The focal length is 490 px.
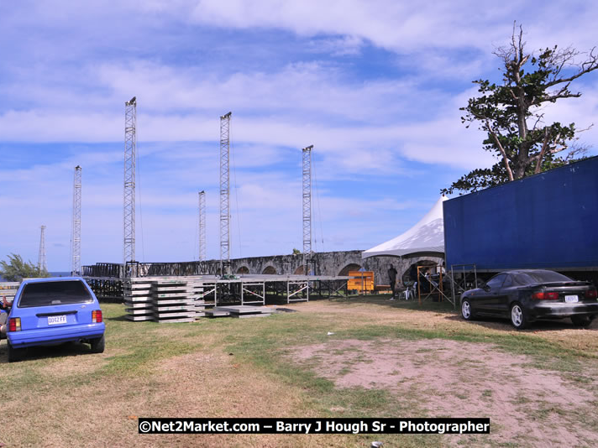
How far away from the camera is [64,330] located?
8570mm

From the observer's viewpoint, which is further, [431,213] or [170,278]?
[431,213]

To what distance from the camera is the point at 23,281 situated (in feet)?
29.7

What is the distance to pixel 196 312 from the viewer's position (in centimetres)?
1695

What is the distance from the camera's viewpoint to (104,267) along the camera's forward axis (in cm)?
3479

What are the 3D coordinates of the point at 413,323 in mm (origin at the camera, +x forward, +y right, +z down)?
(12794, 2998, 2606)

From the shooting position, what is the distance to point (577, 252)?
12.6 meters

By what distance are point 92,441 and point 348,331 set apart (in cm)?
758

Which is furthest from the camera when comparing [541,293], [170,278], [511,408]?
[170,278]

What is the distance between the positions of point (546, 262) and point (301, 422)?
11141mm

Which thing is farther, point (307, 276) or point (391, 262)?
point (391, 262)

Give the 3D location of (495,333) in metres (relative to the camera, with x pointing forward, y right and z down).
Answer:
(10.32, 4.15, 2.31)

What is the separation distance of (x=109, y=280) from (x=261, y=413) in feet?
101

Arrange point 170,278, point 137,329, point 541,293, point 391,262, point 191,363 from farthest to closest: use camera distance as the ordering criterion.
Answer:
point 391,262 → point 170,278 → point 137,329 → point 541,293 → point 191,363

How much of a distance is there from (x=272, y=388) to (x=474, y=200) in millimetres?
13113

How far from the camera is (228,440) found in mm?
4569

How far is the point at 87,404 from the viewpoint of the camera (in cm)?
578

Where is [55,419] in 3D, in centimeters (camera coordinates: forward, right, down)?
(521, -260, 209)

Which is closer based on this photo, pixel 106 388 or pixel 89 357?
pixel 106 388

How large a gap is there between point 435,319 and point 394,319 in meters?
1.16

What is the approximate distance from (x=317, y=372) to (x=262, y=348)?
2.56 meters

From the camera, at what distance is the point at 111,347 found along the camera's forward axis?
10180 mm

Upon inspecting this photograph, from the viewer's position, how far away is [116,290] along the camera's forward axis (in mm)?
33133
